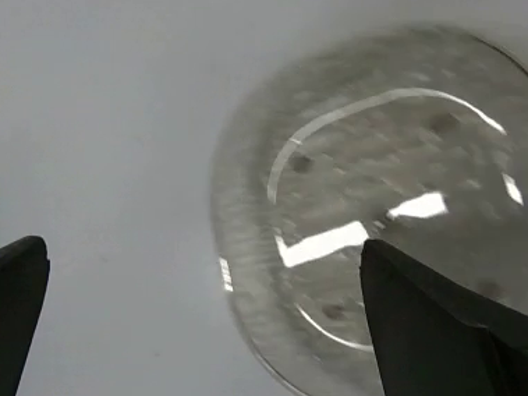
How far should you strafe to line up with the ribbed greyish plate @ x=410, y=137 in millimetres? 79 right
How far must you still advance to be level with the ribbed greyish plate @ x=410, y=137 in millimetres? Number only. 71
